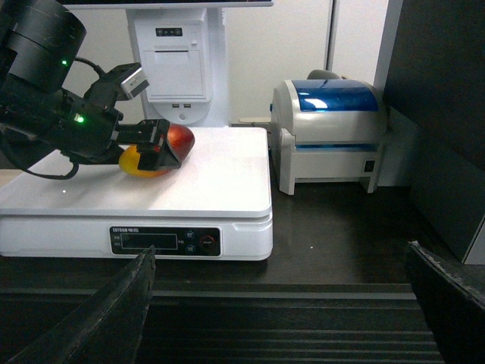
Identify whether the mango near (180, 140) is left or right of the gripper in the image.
left
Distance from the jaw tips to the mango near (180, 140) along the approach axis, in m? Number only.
0.320
